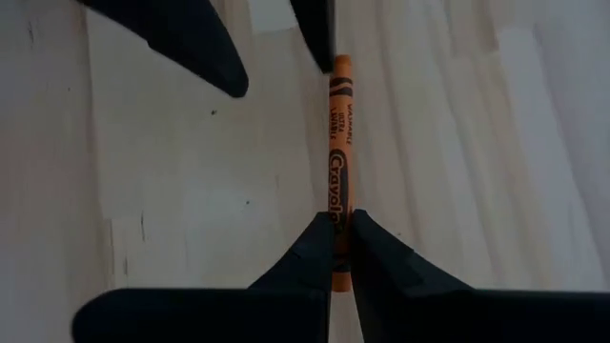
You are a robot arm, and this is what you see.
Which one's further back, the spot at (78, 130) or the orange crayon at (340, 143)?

The spot at (78, 130).

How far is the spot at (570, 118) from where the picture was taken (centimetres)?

17.2 centimetres.

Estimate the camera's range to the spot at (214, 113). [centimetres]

17.2 centimetres.

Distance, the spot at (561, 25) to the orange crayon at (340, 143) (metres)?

0.176 metres.

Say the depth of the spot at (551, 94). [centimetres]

17.4 centimetres.

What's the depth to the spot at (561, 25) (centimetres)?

17.9 centimetres.

